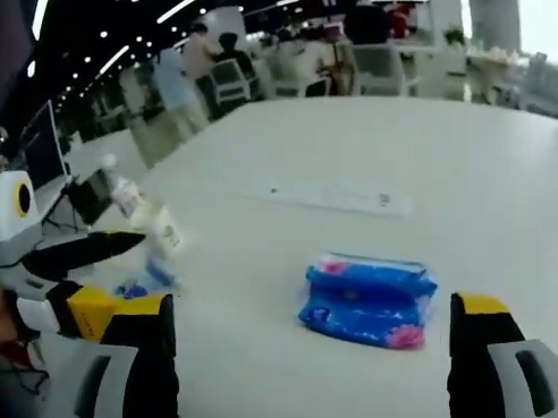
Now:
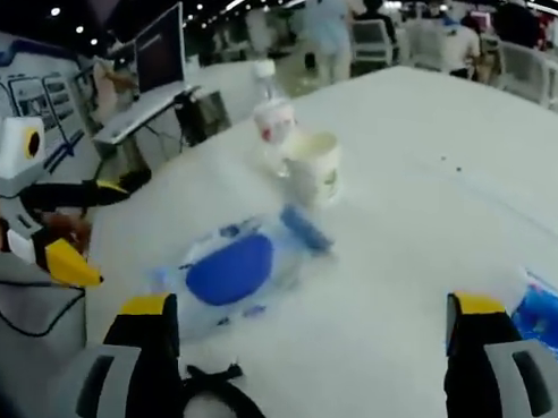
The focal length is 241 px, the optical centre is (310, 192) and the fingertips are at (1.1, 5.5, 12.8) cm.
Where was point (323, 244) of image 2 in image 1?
[169, 280]
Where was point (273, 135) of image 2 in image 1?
[128, 212]
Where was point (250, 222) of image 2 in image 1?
[131, 279]
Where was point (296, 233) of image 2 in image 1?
[156, 278]
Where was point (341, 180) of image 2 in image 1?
[179, 231]
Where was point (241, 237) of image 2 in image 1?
[126, 291]
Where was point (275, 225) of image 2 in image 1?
[144, 275]
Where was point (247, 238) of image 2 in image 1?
[129, 290]
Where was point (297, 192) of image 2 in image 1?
[154, 247]
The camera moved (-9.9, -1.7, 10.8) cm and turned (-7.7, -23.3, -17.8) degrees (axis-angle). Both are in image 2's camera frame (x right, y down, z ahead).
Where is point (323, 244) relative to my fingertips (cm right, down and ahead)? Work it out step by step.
Match in image 1: (169, 280)
Lens distortion: too large to triangulate
Estimated depth ≈ 23.2 cm
Right of the camera ≈ 1.4 cm
Down from the camera ≈ 5.1 cm
Offset = (right, down, depth) − fingertips = (1.4, 5.1, 23.2) − (1.1, 5.5, 12.8) = (0.3, -0.4, 10.4) cm
Would closing now pinch that exact spot? no
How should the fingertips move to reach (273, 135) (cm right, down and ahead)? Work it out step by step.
Match in image 1: (128, 212)
Lens distortion: too large to triangulate
Estimated depth ≈ 32.1 cm
Right of the camera ≈ -4.9 cm
Down from the camera ≈ -7.9 cm
Offset = (right, down, depth) − fingertips = (-4.9, -7.9, 32.1) − (1.1, 5.5, 12.8) = (-6.0, -13.4, 19.3) cm
Would closing now pinch that exact spot? no
